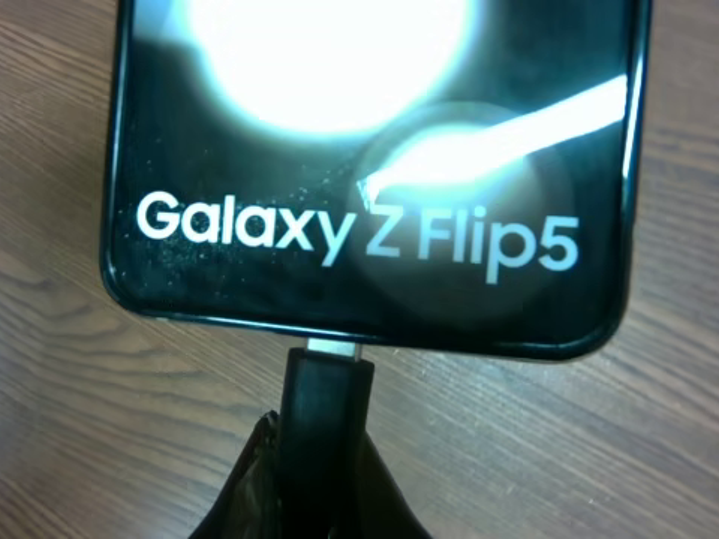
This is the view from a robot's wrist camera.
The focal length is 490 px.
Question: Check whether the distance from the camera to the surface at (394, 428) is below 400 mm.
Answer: yes

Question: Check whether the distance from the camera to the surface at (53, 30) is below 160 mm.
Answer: no

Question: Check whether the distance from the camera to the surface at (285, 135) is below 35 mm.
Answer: no

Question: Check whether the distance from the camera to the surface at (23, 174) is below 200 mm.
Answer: no

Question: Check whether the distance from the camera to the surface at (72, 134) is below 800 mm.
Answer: yes

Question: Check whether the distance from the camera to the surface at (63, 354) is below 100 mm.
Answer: no

